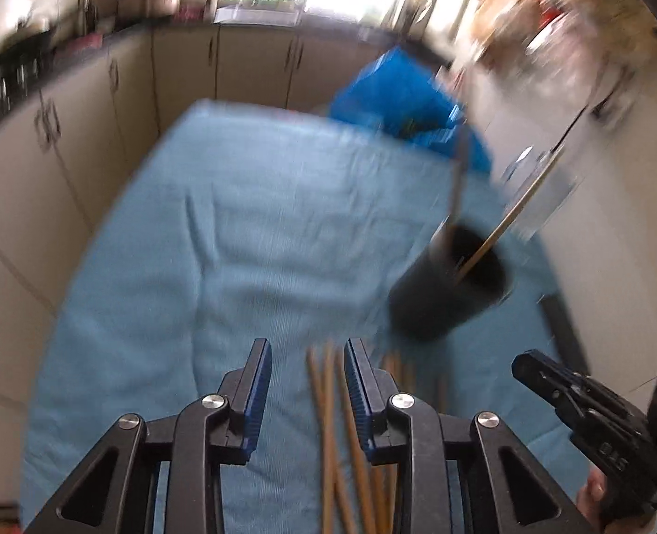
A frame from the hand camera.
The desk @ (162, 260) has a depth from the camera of two hundred forty-four millimetres.
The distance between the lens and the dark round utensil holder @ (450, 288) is one hundred ninety-nine millimetres.
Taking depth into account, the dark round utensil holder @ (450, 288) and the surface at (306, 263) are one hundred forty-four millimetres apart.
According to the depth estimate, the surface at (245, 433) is seventy-one millimetres from the camera.
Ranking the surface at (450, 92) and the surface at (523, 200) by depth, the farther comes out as the surface at (450, 92).
